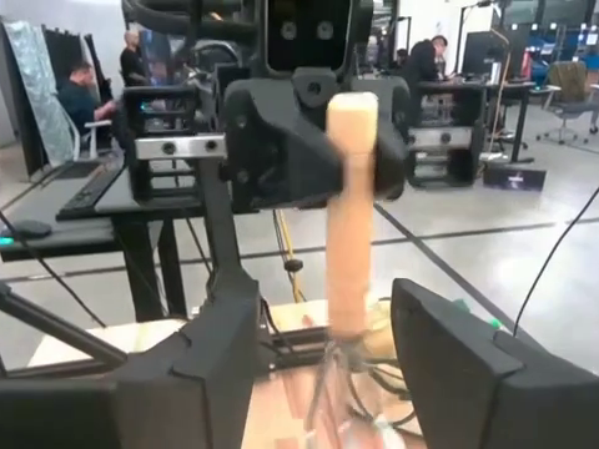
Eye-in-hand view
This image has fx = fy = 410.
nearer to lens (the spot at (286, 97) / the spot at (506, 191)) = The spot at (286, 97)
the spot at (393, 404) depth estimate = 20 in
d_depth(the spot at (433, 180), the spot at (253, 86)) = 2 in
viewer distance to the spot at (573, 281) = 100 in
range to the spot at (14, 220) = 43 in
